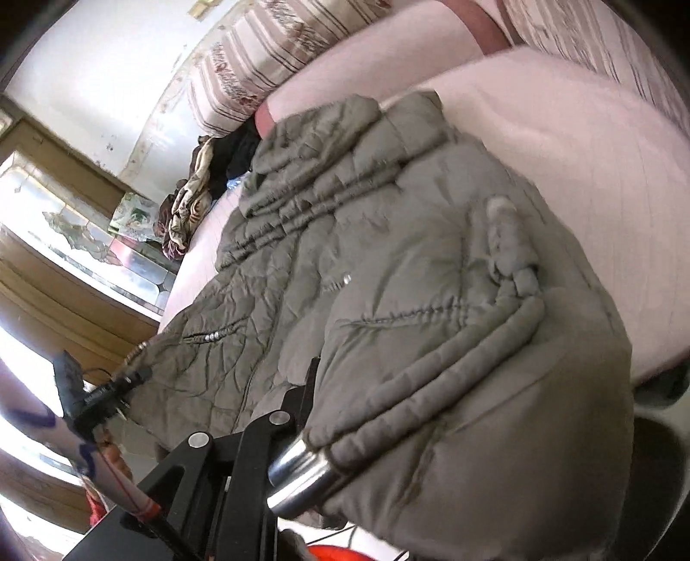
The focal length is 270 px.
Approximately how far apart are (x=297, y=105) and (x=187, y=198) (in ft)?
1.926

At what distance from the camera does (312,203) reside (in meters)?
0.343

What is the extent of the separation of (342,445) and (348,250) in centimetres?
22.5

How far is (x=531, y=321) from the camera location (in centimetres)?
7.8

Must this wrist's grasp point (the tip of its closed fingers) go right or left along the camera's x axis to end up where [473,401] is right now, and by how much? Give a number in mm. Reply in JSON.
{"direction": "right", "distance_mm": 37}

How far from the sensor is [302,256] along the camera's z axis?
321 mm

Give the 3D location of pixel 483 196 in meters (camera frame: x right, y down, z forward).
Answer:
(0.112, -0.079, 0.178)

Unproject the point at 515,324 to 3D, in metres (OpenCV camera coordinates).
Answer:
(0.060, 0.009, 0.077)

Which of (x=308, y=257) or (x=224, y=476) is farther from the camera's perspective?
(x=308, y=257)

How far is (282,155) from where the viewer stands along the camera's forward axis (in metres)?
0.396

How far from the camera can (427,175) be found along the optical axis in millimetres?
242

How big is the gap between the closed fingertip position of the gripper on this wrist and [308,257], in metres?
0.203

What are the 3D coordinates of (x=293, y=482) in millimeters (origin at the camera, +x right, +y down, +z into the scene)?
(-12, 47, 55)

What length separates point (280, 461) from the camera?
6.1 centimetres

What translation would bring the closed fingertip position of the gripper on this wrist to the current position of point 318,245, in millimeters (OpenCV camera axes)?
(-28, -98, 182)

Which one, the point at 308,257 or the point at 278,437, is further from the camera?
the point at 308,257

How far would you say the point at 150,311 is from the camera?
108.2cm

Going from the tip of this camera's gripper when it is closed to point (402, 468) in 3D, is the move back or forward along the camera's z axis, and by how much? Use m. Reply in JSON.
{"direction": "back", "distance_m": 0.072}

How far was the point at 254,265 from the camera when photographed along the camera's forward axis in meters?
0.382

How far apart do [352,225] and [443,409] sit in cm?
24.9

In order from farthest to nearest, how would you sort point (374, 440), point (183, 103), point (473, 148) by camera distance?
point (183, 103)
point (473, 148)
point (374, 440)

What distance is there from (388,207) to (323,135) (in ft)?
0.667

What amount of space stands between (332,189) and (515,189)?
0.742ft

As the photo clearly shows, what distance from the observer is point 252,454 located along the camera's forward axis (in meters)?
0.062

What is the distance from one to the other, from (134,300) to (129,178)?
69.6 cm

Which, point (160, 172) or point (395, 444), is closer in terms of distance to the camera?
point (395, 444)

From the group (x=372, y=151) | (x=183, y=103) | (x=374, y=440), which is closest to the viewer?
(x=374, y=440)
